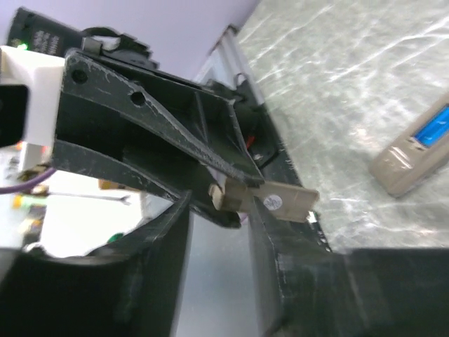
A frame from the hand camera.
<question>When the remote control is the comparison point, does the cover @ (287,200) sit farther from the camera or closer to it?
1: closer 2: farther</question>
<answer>1</answer>
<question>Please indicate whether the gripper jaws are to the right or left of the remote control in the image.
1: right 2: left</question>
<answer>2</answer>
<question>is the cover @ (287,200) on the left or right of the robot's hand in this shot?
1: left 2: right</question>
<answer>2</answer>
